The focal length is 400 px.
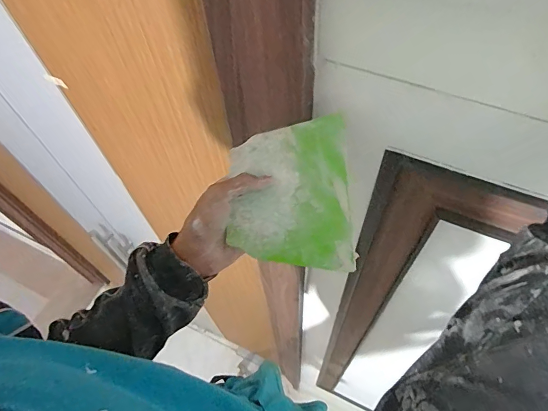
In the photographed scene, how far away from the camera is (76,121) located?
4.724ft

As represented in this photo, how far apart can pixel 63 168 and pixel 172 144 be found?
0.854 m

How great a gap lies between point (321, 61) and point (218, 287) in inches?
67.59

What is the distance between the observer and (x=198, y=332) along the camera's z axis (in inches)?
103.51

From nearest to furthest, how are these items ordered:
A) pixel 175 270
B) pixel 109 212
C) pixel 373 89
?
pixel 175 270, pixel 373 89, pixel 109 212

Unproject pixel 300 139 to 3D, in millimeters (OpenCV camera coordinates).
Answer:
(30, -72, 436)

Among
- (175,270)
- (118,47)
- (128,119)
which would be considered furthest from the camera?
(128,119)

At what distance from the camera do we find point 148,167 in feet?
3.071

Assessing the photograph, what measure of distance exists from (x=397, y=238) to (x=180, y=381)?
1.465 ft

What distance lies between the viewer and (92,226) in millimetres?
1606

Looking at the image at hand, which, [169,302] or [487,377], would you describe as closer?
[487,377]

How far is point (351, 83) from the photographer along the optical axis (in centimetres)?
45.9

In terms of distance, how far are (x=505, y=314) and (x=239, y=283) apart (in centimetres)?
187.5

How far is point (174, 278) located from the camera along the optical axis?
0.398 meters

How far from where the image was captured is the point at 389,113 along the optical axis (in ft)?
1.556

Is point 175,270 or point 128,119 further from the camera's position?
point 128,119

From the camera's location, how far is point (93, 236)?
1627 millimetres

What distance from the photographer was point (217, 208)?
0.389 m

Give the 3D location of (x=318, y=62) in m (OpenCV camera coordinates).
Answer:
(0.049, -0.159, 0.444)

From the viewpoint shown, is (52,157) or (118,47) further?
(52,157)

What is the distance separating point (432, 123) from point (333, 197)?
16.1cm

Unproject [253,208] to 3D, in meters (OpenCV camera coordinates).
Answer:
(-0.022, 0.003, 0.417)

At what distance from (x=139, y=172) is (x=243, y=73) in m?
0.530
